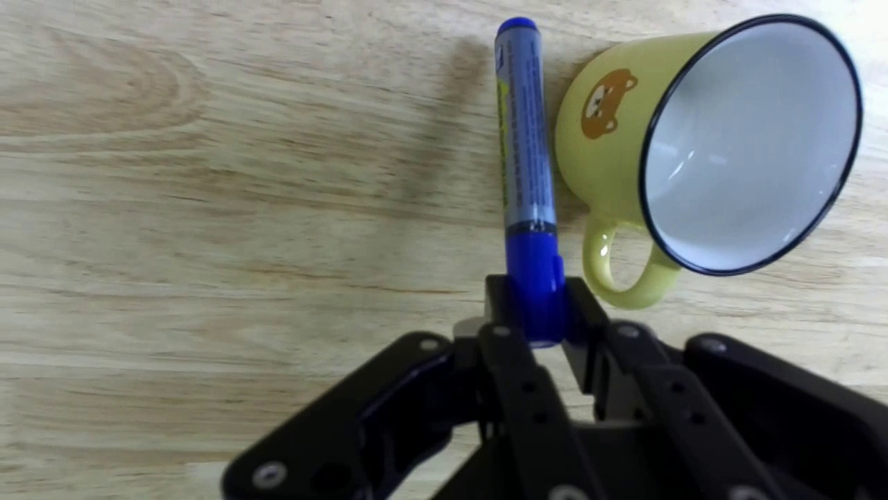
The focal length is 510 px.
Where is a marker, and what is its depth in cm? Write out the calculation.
Pixel: (535, 266)
Endpoints: (503, 184), (551, 180)
Size in the image = sqrt((551 - 503)^2 + (184 - 180)^2) = 48 px
Actual size ≈ 1.7 cm
Depth = focal length * actual size / size in the image = 510 * 1.7 / 48 = 18.1 cm
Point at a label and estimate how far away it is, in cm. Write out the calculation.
Pixel: (525, 165)
Endpoints: (499, 132), (546, 128)
Size in the image = sqrt((546 - 499)^2 + (132 - 128)^2) = 47 px
Actual size ≈ 1.7 cm
Depth = focal length * actual size / size in the image = 510 * 1.7 / 47 = 18.4 cm
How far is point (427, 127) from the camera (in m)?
0.241
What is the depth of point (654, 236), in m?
0.199
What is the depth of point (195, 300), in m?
0.242
